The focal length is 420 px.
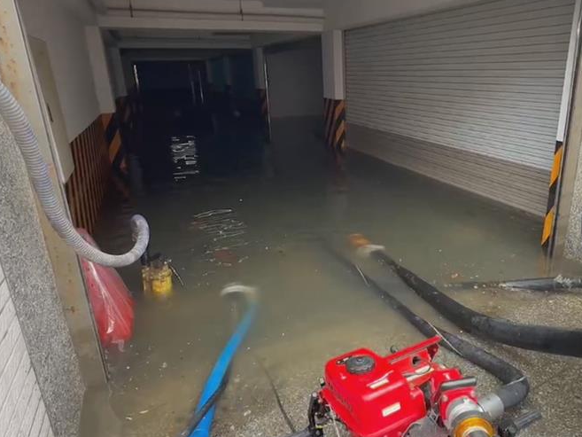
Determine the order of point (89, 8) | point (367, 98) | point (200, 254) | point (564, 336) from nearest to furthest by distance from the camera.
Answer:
point (564, 336) < point (200, 254) < point (89, 8) < point (367, 98)

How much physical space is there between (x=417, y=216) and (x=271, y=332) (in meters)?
2.52

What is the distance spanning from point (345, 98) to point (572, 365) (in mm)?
7286

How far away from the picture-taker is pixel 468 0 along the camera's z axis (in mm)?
4279

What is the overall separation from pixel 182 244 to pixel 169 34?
7.79 metres

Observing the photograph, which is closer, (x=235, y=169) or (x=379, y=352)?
(x=379, y=352)

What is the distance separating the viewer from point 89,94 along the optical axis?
6884 millimetres

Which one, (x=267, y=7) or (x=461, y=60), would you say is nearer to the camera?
(x=461, y=60)

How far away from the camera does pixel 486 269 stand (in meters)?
3.32

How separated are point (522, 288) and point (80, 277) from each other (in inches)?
110

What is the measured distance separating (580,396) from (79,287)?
2.51 metres

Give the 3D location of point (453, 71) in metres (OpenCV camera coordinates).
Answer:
(2.19, -1.99, 5.37)

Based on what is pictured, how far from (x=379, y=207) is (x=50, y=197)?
385 centimetres

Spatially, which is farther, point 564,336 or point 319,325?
point 319,325

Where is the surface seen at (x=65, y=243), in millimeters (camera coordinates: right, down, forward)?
(-1036, 112, 2146)

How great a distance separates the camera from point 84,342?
2345 mm

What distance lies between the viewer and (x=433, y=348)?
164 centimetres

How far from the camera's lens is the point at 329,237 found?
4221mm

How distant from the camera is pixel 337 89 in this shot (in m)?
8.54

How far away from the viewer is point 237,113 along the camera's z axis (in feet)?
56.5

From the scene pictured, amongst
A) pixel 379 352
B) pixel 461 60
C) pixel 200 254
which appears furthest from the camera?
pixel 461 60

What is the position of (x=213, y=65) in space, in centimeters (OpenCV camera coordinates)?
(-427, -880, 2473)

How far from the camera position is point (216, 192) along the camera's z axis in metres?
5.98
